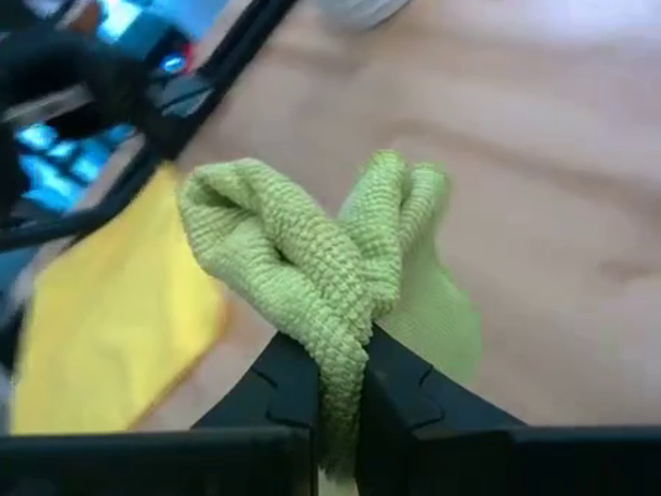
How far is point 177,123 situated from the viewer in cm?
61.3

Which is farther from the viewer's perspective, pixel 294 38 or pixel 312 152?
pixel 294 38

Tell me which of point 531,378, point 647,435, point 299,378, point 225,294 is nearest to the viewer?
point 647,435

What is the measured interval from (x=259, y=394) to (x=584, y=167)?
32.6 centimetres

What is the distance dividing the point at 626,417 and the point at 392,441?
24.8 cm

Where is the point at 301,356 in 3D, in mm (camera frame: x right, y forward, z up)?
(-5, 81, -18)

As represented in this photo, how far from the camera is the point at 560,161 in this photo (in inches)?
13.39

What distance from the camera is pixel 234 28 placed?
663 mm

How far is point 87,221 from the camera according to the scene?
0.594 meters

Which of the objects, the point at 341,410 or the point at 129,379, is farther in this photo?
the point at 129,379

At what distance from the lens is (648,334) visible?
0.270 metres

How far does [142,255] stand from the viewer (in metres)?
0.558

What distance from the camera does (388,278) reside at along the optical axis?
9.7 centimetres

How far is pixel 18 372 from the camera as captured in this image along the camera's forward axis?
1.817 ft

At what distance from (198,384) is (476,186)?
291 mm

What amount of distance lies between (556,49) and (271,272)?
0.379 meters

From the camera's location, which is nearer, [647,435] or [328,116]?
[647,435]

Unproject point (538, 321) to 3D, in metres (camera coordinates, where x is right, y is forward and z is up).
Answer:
(0.126, 0.302, -0.045)

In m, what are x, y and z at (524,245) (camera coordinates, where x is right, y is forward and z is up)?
(0.128, 0.327, 0.002)

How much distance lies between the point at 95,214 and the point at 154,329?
0.211m

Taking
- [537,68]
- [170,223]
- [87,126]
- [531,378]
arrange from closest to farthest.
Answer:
[87,126]
[531,378]
[537,68]
[170,223]

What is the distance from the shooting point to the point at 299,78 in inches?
22.05
